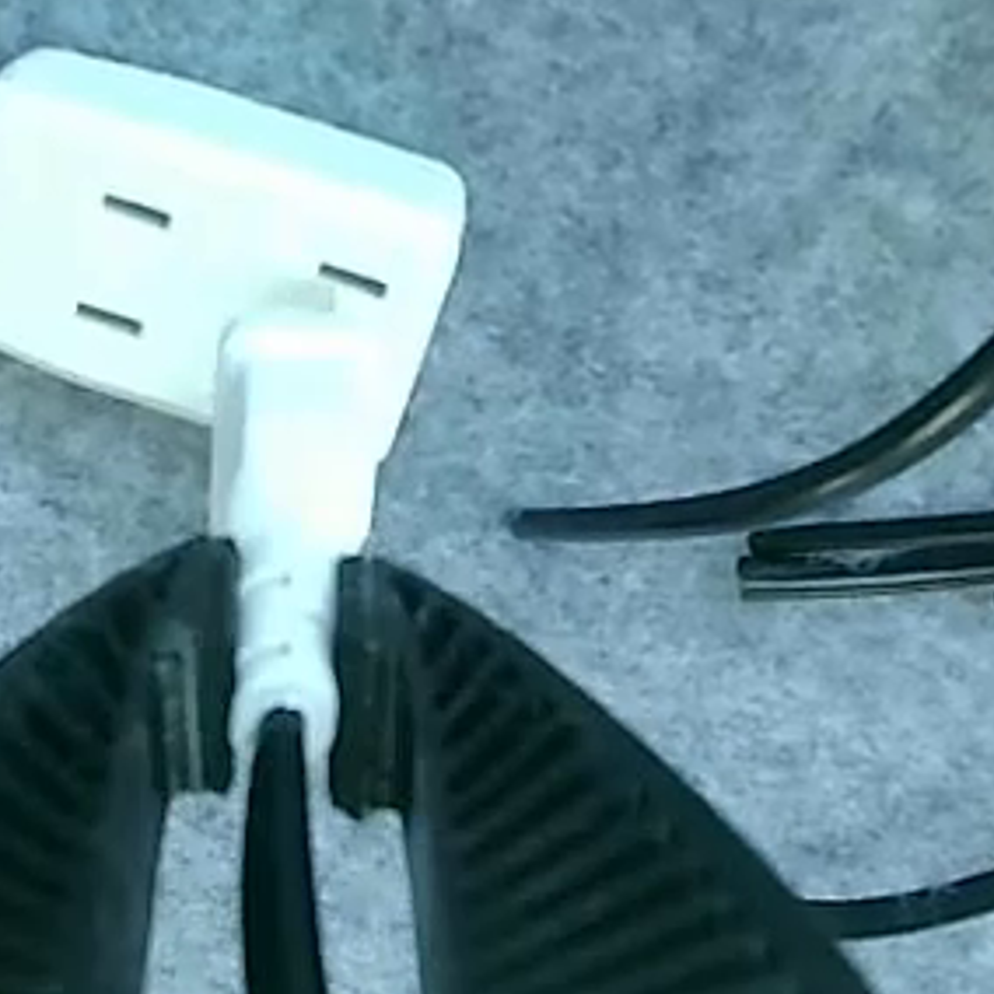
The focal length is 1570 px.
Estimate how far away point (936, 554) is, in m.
0.187
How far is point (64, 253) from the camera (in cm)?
15.6
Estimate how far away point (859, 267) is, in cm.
17.3
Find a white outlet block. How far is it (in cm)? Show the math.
Pixel: (127, 208)
Edges: (117, 392), (214, 93)
Size in pixels = √((214 − 117)² + (392 − 93)²) = 314 px
Actual size ≈ 3.2 cm
Depth = focal length × actual size ÷ size in pixels = 1570 × 3.2 ÷ 314 = 16.0 cm
